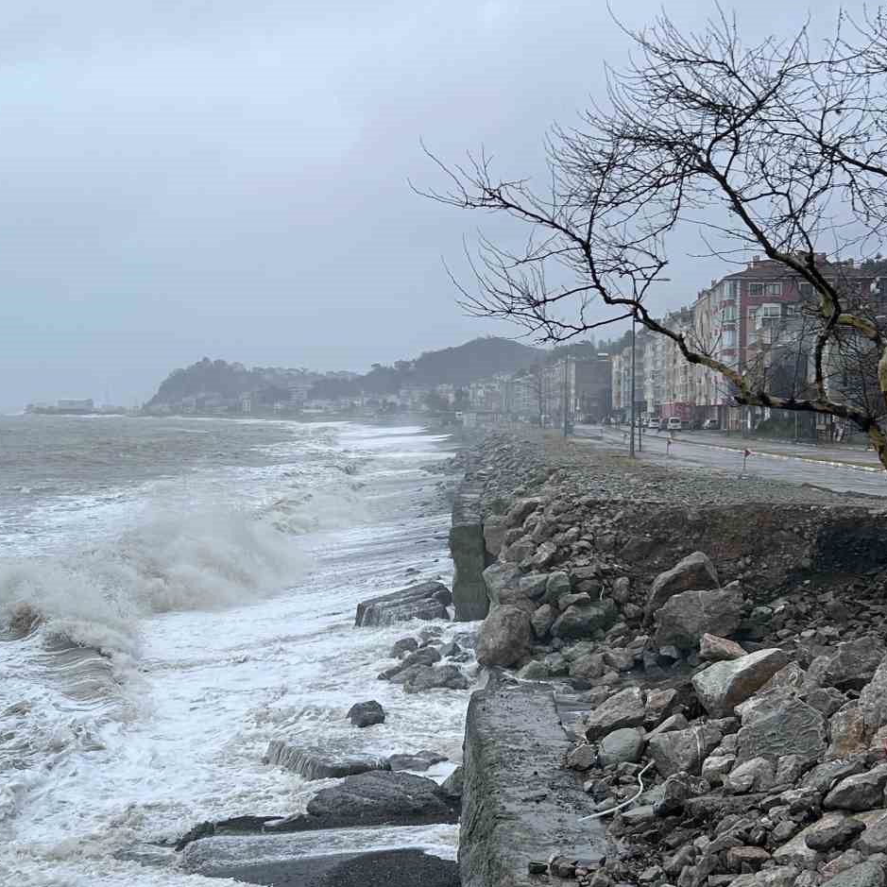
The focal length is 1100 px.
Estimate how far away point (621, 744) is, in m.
6.422
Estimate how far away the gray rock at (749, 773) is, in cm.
532.8
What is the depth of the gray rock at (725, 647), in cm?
819.5
